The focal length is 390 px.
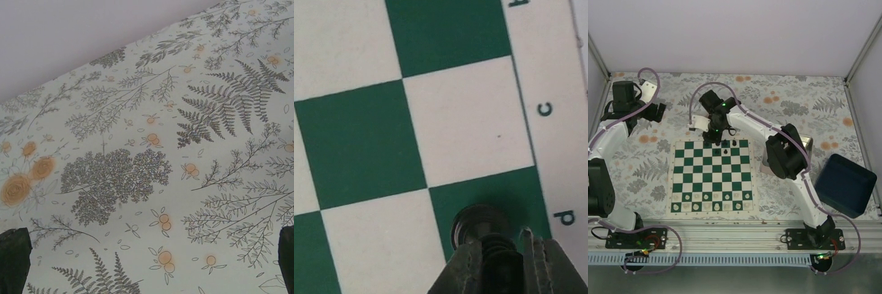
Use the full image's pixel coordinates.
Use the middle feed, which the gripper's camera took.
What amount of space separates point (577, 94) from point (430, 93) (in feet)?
0.16

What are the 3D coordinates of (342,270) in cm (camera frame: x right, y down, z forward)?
(-3.3, 4.1, 13.9)

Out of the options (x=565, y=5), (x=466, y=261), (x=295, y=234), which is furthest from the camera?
(x=295, y=234)

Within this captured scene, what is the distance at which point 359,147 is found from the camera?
5.26 inches

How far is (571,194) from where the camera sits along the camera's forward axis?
126mm

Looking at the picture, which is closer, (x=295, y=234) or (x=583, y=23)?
(x=583, y=23)

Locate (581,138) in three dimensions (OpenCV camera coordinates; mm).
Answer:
(47, -3, 123)

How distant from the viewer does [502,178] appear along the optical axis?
0.13 m

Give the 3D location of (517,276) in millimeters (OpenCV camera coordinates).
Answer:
(15, 24, 73)

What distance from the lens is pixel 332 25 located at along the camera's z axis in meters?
0.13

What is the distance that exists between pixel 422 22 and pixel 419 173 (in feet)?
0.16

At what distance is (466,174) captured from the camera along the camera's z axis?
0.426 feet

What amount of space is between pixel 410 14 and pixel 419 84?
0.075 ft

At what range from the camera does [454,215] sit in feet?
0.43

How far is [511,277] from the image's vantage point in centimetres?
7.2

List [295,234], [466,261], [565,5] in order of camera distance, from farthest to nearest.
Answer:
[295,234]
[565,5]
[466,261]

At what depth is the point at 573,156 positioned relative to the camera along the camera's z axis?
12.4 cm

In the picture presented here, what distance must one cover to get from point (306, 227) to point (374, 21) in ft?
0.24

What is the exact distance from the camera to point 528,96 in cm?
12.4

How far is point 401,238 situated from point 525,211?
4.3 centimetres

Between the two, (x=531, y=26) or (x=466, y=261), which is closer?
(x=466, y=261)

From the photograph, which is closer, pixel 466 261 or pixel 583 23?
pixel 466 261
